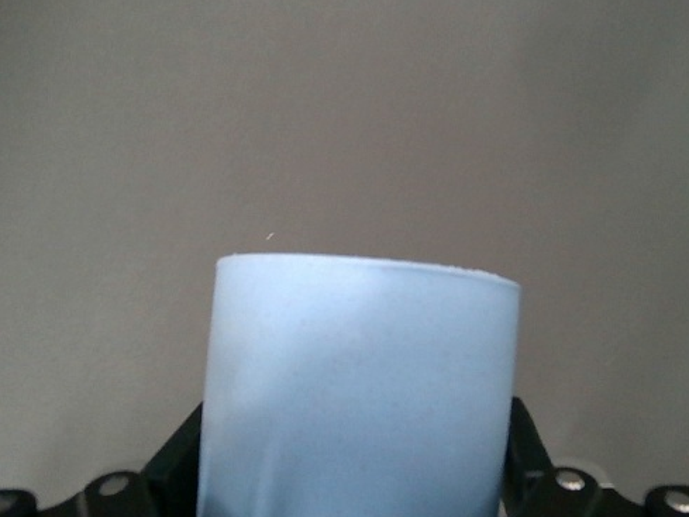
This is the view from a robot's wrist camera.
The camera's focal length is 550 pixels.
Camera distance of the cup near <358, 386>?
106 millimeters.
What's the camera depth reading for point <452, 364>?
110 millimeters.
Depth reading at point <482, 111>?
469 millimeters.
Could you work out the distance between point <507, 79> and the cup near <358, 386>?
426 millimeters.
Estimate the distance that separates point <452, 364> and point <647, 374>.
506 millimeters.
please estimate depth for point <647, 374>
522 millimeters.
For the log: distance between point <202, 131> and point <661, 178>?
418 millimeters.
